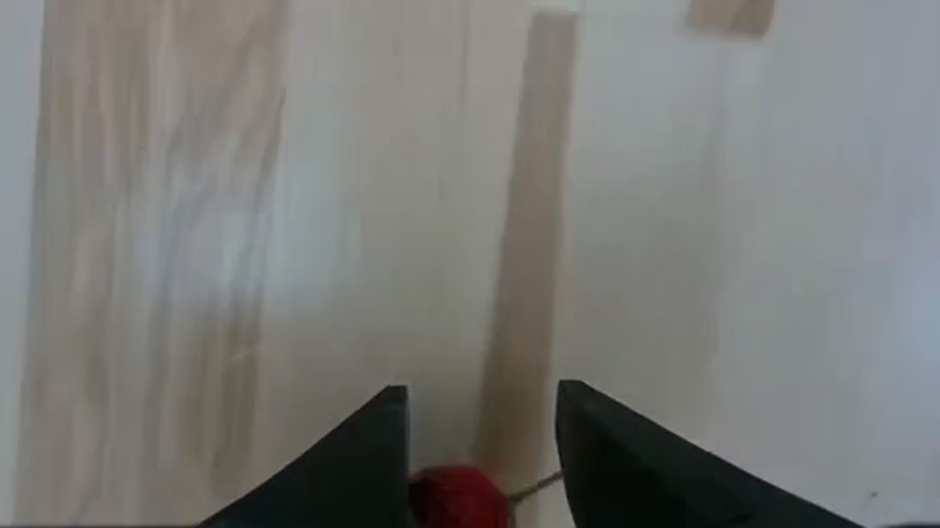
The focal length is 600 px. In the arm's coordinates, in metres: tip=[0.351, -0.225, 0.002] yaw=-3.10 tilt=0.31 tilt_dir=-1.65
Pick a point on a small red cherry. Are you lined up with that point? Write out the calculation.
Small red cherry: at (462, 517)
Spot straight below the gripper: (476, 402)
Gap right in the image ≈ -0.004 m
Gap up in the image ≈ -0.018 m
Image right, in the arm's axes = (cos(yaw), sin(yaw)) = (cos(-3.10), sin(-3.10)) = (-0.999, -0.042)
Image up, in the arm's axes = (-sin(yaw), cos(yaw)) = (0.042, -0.999)
Move = gap right × image right + gap up × image up = -0.004 × (-0.999, -0.042) + (-0.018) × (0.042, -0.999) = (0.003, 0.018) m
Goal = tip + move = (0.351, -0.225) + (0.003, 0.018) = (0.354, -0.207) m
Distance to move = √(0.003² + 0.018²) = 0.018 m
Lined up (within 0.02 m)? 0.018 < 0.02, so yes
